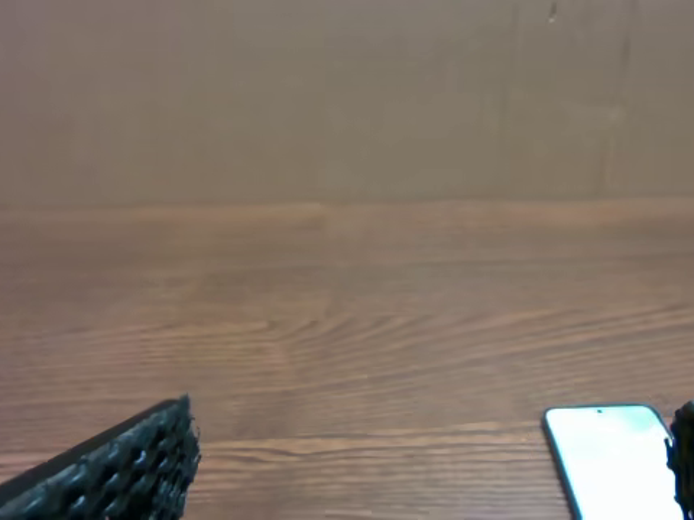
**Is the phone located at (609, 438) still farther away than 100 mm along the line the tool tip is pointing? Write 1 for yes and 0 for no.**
1

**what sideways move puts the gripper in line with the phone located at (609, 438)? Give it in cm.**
right: 12.0

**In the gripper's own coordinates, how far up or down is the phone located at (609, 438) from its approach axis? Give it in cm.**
down: 15.7

